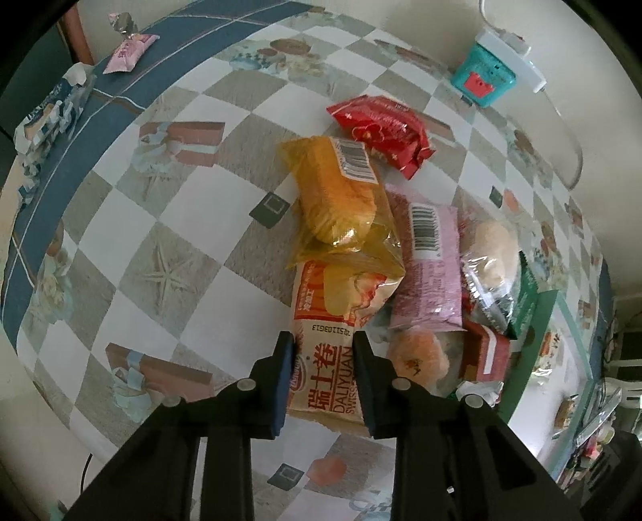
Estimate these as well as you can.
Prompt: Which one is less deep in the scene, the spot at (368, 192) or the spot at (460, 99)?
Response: spot at (368, 192)

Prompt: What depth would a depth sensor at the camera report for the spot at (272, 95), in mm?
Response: 186

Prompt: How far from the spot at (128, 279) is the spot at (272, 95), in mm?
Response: 205

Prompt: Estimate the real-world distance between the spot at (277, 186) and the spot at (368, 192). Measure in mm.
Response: 74

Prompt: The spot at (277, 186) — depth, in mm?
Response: 173

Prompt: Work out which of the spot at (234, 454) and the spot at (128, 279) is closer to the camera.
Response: spot at (234, 454)

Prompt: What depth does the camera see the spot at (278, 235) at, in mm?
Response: 168

